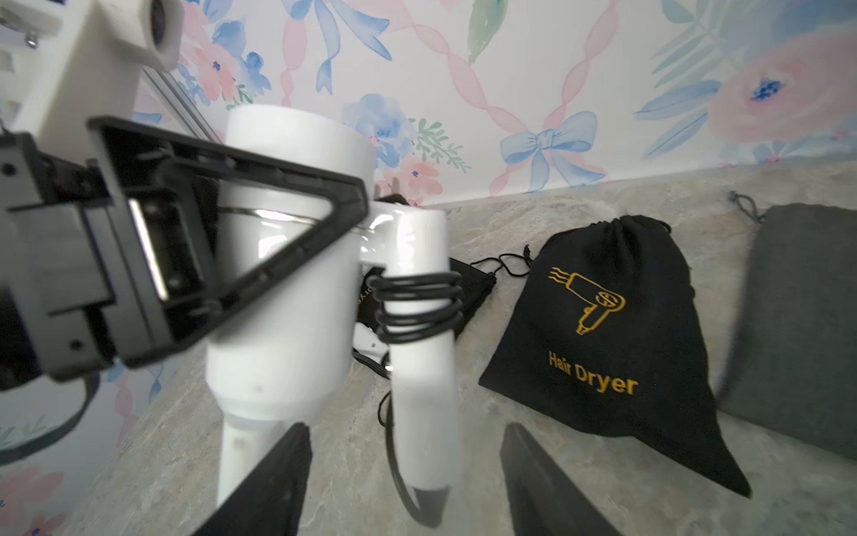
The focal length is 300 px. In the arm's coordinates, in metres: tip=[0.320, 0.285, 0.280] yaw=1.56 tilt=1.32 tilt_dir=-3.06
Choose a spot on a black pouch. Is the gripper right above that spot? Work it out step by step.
Black pouch: at (598, 343)
Going straight down, the gripper lands: below the image
Offset right in the image ≈ 0.119 m
Offset up in the image ≈ 0.132 m
Image right, in the arm's axes = (cos(yaw), sin(yaw)) = (cos(1.56), sin(1.56)) = (0.011, 1.000)
Image up, in the arm's axes = (-sin(yaw), cos(yaw)) = (-1.000, 0.011)
Move = offset right × image right + offset up × image up = 0.119 × (0.011, 1.000) + 0.132 × (-1.000, 0.011) = (-0.131, 0.120) m
Target = tip + move = (0.320, 0.285) + (-0.131, 0.120) = (0.189, 0.405) m
Length of the move = √((-0.131)² + 0.120²) = 0.178 m
Lined up (within 0.02 m)? 0.178 ≥ 0.02, so no
